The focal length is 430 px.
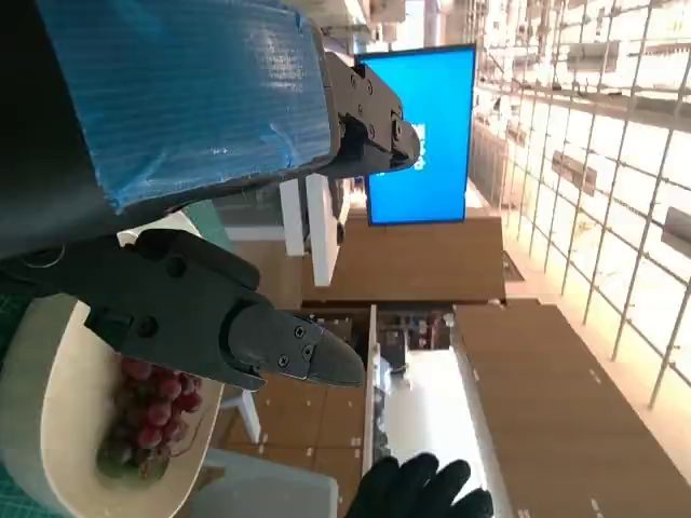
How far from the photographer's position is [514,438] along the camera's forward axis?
7.378 feet

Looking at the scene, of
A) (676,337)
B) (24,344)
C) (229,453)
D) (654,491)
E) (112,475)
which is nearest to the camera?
(24,344)

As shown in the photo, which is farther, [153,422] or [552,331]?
[552,331]

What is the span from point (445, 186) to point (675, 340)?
2.663 m

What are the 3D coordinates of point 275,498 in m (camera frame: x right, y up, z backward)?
(-0.164, -0.567, -1.008)

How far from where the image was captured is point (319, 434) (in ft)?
7.467

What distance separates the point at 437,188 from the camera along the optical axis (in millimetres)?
1427

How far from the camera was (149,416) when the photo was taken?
1.134ft

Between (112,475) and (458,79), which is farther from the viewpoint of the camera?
(458,79)

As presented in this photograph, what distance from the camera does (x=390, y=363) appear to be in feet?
10.844

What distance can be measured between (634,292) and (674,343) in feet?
1.770

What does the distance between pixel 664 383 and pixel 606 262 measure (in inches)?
44.17

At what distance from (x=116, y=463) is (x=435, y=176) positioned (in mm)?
1259

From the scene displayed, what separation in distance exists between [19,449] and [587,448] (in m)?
2.583

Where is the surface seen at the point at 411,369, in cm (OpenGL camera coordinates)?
(53.3, -84.8, -332.7)

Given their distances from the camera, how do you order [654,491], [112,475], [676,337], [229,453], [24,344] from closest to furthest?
[24,344], [112,475], [229,453], [654,491], [676,337]

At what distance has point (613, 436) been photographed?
2.235 m

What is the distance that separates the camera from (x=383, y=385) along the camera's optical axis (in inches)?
123.75

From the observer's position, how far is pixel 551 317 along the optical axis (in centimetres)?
315.8

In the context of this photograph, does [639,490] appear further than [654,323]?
No

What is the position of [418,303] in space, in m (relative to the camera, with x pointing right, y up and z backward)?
(0.602, -0.341, -3.438)

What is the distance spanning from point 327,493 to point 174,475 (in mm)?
752

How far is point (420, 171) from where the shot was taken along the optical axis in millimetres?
1402
